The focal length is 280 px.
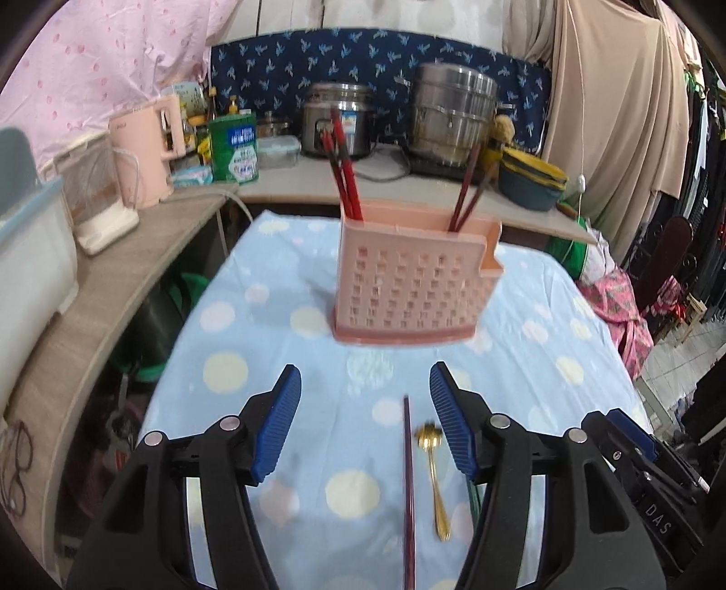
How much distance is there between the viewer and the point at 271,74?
0.815 m

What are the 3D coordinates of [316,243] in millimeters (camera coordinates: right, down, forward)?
(-79, -85, 462)

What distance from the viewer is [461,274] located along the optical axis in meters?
0.268

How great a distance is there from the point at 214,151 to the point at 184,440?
2.274 ft

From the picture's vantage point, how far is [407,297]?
278mm

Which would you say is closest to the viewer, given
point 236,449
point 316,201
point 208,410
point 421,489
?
point 236,449

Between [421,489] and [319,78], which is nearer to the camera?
[421,489]

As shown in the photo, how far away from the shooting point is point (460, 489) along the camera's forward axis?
0.654ft

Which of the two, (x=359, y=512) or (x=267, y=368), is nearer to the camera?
(x=359, y=512)

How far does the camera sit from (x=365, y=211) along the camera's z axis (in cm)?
27.6

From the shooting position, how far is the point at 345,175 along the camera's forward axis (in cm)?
24.4

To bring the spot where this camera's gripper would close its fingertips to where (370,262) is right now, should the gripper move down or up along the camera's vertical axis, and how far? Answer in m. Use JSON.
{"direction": "up", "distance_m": 0.063}

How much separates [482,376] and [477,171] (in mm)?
710

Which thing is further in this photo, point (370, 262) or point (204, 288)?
point (204, 288)

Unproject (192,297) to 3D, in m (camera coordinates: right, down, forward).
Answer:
(-0.437, 0.008, 0.617)

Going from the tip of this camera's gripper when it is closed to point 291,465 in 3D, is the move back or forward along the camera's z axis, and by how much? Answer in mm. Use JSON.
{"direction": "forward", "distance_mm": 76}

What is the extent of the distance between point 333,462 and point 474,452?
19.0 cm

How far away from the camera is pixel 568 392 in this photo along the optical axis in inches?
10.97

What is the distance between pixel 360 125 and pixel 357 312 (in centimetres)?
72.8

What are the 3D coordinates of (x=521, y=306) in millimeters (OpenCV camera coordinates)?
(256, 20, 402)

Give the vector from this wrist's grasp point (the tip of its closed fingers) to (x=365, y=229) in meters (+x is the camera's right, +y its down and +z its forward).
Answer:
(0.002, -0.089, 0.098)

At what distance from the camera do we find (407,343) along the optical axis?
32.1 cm

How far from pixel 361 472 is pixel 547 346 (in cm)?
31.0

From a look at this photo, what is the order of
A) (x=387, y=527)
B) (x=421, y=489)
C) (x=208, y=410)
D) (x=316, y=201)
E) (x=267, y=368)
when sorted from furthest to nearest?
(x=316, y=201) → (x=267, y=368) → (x=208, y=410) → (x=421, y=489) → (x=387, y=527)

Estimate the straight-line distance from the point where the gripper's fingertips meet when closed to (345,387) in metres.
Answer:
0.156

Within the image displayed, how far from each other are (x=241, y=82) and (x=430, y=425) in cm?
129.9

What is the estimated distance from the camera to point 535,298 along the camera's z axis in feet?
1.388
